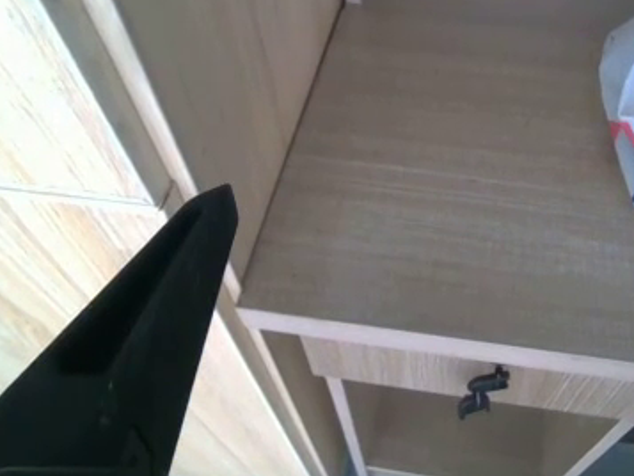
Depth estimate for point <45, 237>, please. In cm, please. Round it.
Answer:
35 cm
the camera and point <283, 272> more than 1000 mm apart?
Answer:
No
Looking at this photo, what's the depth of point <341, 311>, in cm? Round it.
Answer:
38 cm
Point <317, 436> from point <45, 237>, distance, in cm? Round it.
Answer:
46 cm
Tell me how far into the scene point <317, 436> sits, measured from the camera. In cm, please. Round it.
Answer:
71 cm
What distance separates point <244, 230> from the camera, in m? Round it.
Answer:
0.40 m
